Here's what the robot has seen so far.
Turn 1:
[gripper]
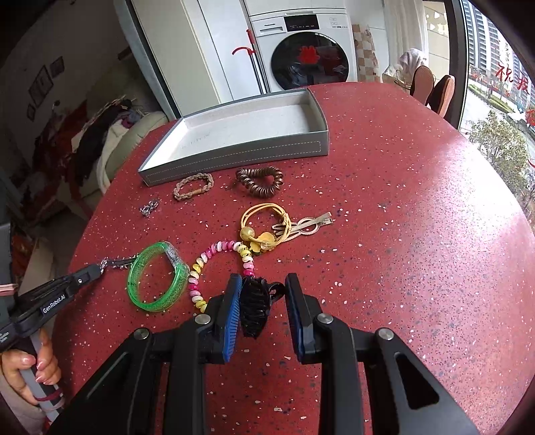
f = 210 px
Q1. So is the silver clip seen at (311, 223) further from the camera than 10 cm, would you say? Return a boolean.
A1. true

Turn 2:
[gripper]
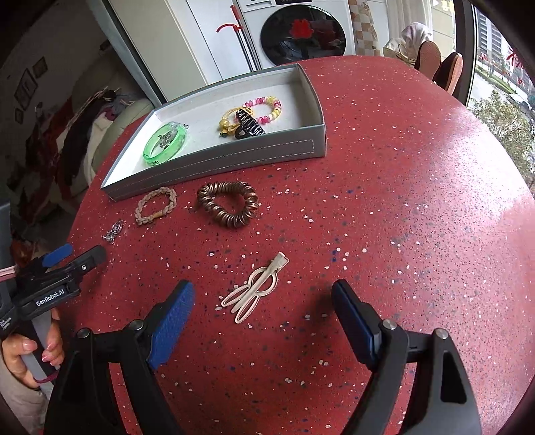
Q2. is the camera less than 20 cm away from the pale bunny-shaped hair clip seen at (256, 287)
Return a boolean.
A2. true

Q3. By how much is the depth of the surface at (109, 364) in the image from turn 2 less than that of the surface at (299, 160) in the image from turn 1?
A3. 12.1 cm

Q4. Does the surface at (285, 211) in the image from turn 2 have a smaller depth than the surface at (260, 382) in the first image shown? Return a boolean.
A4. false

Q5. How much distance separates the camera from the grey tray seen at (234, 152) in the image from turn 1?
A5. about 24.9 cm

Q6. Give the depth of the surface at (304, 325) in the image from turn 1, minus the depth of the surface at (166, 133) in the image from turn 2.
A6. -20.2 cm

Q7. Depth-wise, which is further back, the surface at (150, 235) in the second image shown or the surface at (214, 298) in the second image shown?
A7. the surface at (150, 235) in the second image shown

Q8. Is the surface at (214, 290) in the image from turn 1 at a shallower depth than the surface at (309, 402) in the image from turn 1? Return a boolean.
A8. false

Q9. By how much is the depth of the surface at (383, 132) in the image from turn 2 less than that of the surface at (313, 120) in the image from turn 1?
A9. 13.0 cm

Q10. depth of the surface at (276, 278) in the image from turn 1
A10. about 16.4 cm

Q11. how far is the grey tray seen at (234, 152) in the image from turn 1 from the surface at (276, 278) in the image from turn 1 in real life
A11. about 16.8 cm

